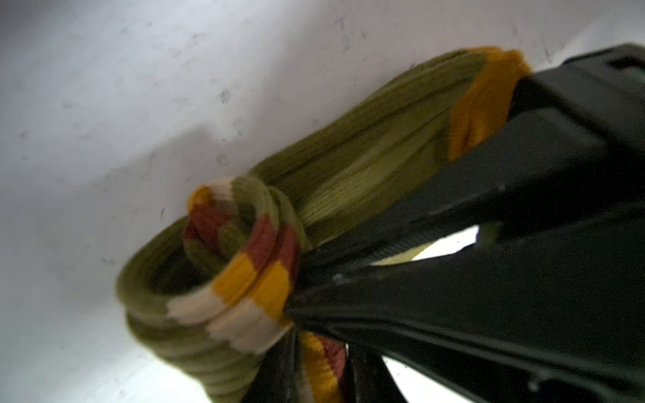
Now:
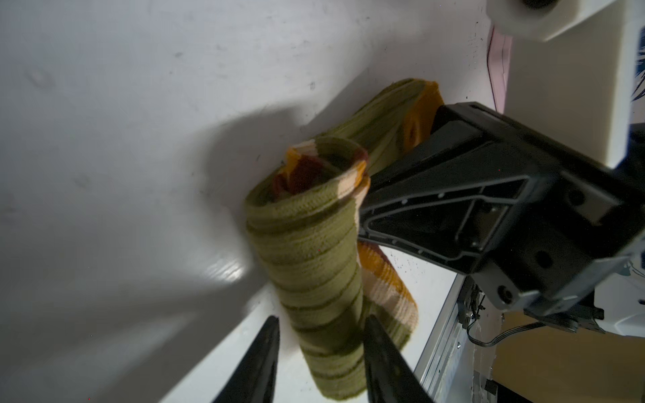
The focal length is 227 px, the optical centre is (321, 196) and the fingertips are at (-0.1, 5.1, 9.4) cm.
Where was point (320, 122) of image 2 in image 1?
[255, 141]
